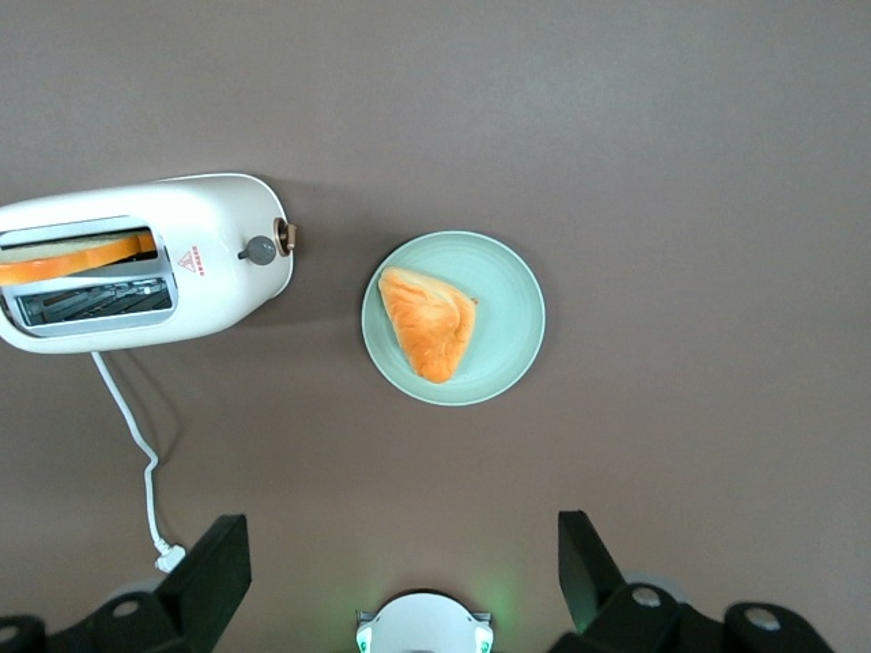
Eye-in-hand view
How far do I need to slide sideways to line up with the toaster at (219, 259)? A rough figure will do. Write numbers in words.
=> Left seven inches
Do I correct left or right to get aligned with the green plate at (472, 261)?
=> Right
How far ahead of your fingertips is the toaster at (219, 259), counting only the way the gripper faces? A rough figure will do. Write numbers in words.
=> Eleven inches
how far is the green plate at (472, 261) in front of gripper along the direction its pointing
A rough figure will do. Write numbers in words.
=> Sixteen inches
